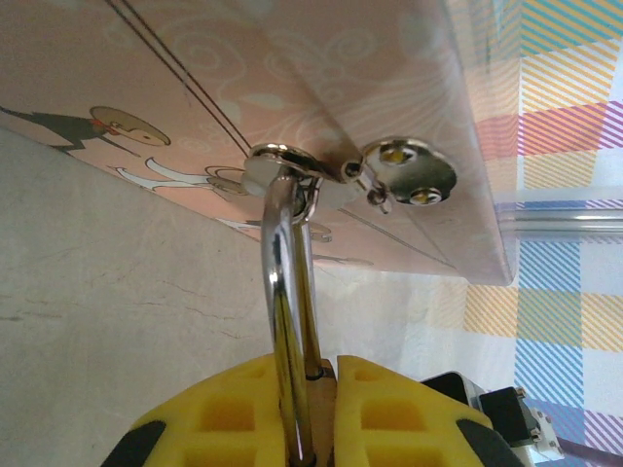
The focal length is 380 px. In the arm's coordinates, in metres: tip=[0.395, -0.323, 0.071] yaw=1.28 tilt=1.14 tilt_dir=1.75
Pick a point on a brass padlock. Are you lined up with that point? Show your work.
Brass padlock: pixel (327, 389)
Going straight down, the gripper lands at: (171, 351)
Gap right in the image ~ -0.017 m (as if seen from straight overhead; perspective puts the point's pixel right of the landing spot)
Gap up in the image ~ 0.007 m (as if seen from straight overhead; perspective puts the point's pixel below the landing spot)
Image right, in the arm's axes = (cos(yaw), sin(yaw)) = (cos(1.28), sin(1.28)) = (0.287, 0.958)
Image up, in the arm's axes = (-sin(yaw), cos(yaw)) = (-0.958, 0.287)
Move = gap right * image right + gap up * image up = -0.017 * (0.287, 0.958) + 0.007 * (-0.958, 0.287) = (-0.012, -0.014) m
Goal = tip + move = (0.395, -0.323) + (-0.012, -0.014) = (0.383, -0.337) m
Distance to move = sqrt((-0.012)**2 + (-0.014)**2) = 0.018 m
Lined up (within 0.02 m)? 0.018 < 0.02, so yes
